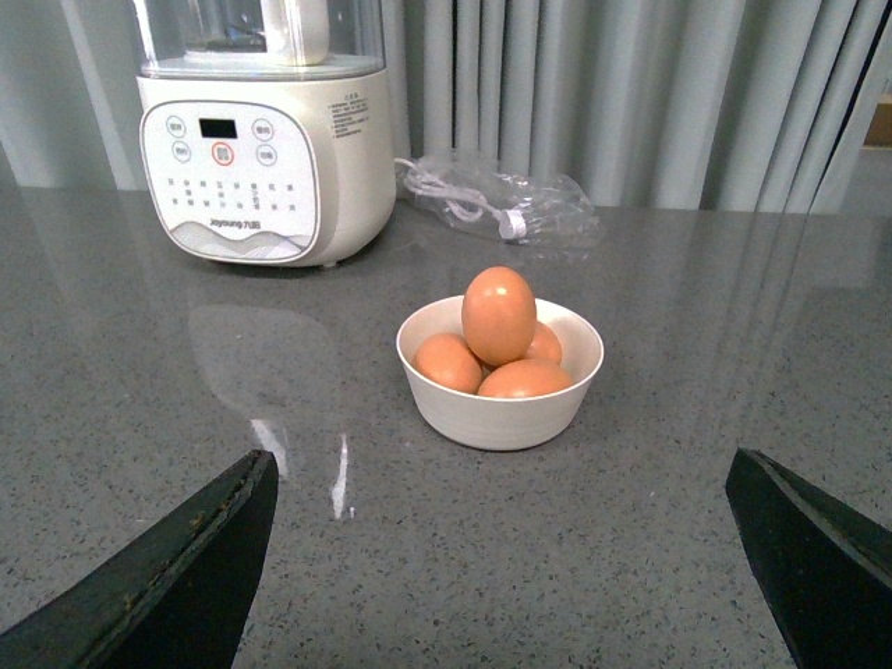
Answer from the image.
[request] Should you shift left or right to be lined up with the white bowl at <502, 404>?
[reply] Right
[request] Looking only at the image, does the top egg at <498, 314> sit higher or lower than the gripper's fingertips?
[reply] Higher
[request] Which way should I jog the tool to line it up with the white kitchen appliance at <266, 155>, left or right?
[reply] Left
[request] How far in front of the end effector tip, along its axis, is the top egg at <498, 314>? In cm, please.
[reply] Around 19.2 cm
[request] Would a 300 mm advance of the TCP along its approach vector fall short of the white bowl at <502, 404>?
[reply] No
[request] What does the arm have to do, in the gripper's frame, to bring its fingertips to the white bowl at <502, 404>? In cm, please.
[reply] Right: 1.9 cm / down: 9.5 cm / forward: 14.7 cm
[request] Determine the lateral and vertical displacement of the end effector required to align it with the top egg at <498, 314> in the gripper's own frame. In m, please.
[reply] Right: 0.019 m / down: 0.068 m
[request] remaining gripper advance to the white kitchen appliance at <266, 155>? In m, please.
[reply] Around 0.373 m
